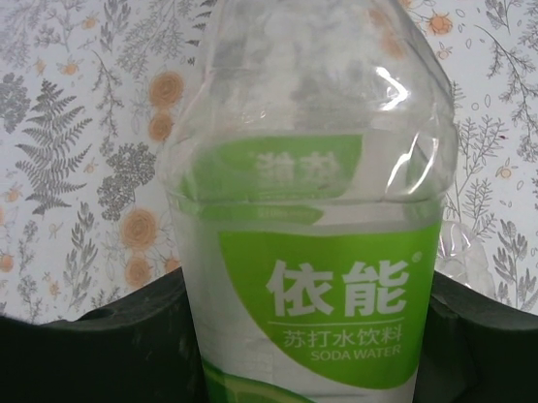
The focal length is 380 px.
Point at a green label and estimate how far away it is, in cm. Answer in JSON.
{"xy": [339, 301], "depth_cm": 7.0}
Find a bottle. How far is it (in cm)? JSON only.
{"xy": [285, 311], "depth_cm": 7.1}
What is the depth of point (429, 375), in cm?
8.3
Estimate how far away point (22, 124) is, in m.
0.431
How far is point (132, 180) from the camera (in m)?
0.387
